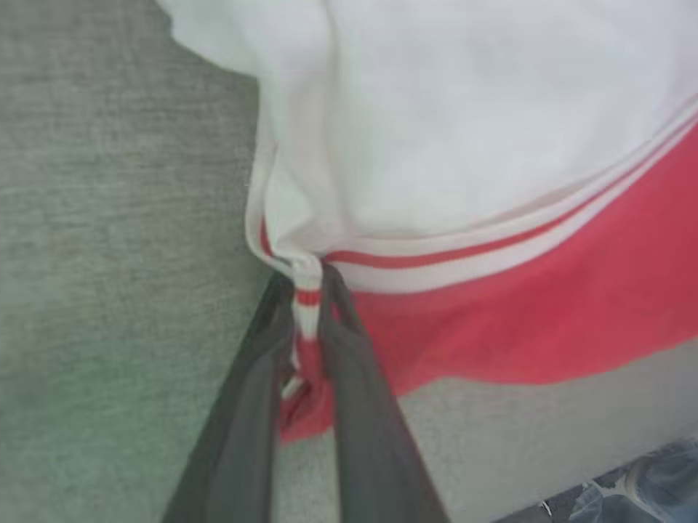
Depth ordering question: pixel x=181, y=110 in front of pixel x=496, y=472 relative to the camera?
Yes
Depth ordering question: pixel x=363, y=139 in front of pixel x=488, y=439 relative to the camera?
Yes
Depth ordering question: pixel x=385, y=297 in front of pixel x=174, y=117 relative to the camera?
No
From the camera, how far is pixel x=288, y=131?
About 0.074 m.
